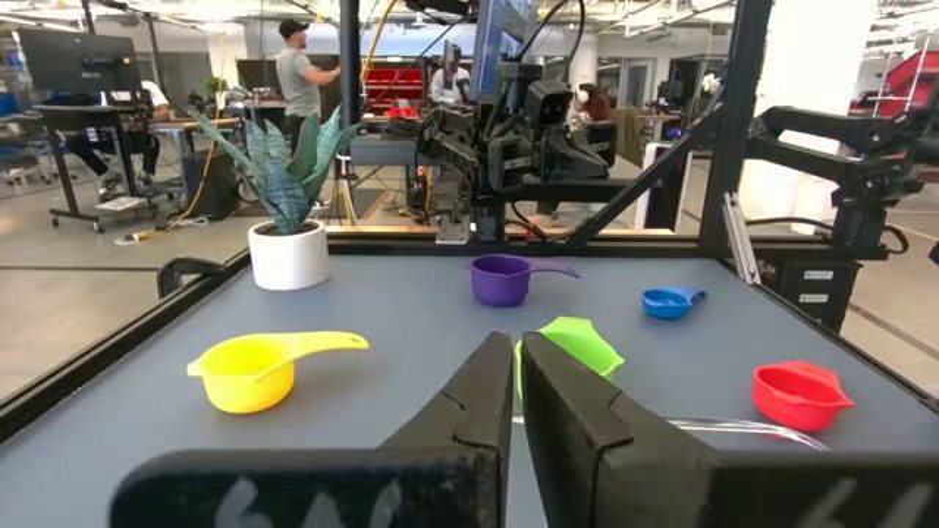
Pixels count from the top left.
**Question:** One person says the yellow cup at (242, 367) is left of the red cup at (800, 398) in the camera view; another says right. Which word did the mistaken person use: left or right?
**Answer:** right

**Question:** Sweeping left in the camera image, does the gripper travel toward or away from the yellow cup at (242, 367)?
**Answer:** toward

**Question:** Would the test x < width / 2 evaluate to true for the red cup at (800, 398)?
**Answer:** no

